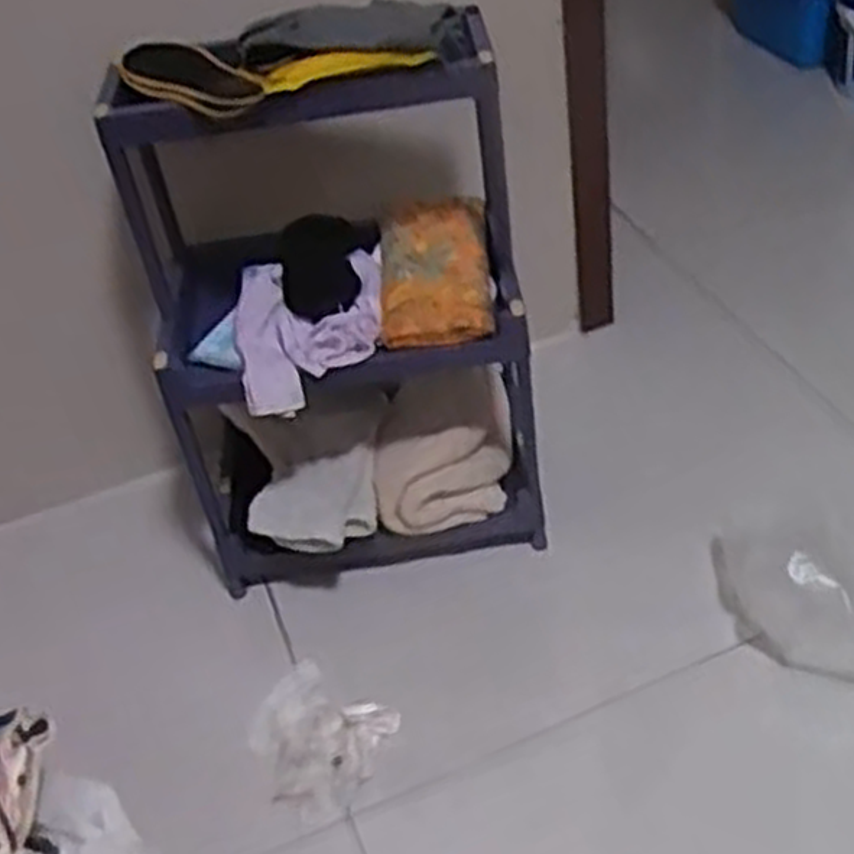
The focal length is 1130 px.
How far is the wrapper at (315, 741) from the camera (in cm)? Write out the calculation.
Opposite edges: (375, 702), (305, 818)
True size ≈ 14.5 cm
Size in pixels = sqrt((375 - 305)^2 + (818 - 702)^2) = 135 px
Distance from the camera = focal length * true size / size in pixels = 1130 * 14.5 / 135 = 121.4 cm
